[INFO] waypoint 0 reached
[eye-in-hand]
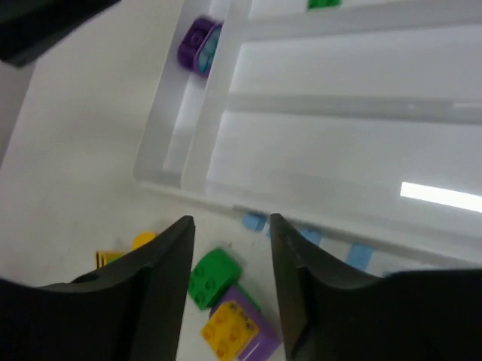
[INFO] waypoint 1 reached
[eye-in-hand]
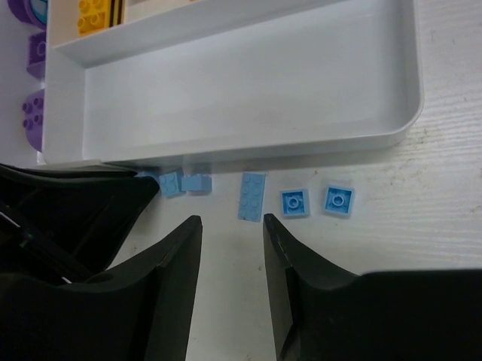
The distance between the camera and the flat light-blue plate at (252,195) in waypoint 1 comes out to 20.2 cm.
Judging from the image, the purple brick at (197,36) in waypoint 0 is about 5.8 cm long.
